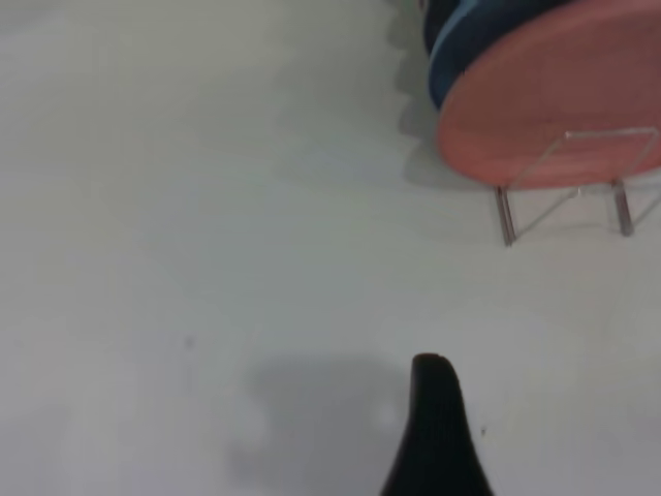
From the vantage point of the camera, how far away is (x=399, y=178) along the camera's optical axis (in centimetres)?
48.0

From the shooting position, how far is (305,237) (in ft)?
1.56

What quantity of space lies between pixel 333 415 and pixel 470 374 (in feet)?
0.33

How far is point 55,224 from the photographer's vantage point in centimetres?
48.5

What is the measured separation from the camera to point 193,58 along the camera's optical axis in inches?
19.97

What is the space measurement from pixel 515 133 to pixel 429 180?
0.09 m

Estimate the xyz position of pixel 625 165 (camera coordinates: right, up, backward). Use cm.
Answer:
(20.1, 6.3, -44.7)

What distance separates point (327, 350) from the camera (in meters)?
0.46

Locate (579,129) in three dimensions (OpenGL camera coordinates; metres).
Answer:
(0.154, 0.080, -0.404)

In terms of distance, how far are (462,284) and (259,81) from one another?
0.22 metres

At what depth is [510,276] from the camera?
0.46 metres

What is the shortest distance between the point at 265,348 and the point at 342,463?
9.6cm

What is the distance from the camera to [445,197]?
1.559ft

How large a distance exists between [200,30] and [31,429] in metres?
0.33

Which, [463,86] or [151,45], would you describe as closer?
[463,86]

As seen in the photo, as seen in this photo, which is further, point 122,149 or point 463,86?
point 122,149

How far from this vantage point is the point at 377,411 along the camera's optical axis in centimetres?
44.8

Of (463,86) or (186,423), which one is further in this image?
(186,423)

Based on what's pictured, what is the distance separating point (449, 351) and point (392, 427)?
6.7cm

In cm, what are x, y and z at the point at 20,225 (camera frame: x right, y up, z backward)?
(-24.2, 2.3, -48.6)

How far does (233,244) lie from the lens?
0.48m
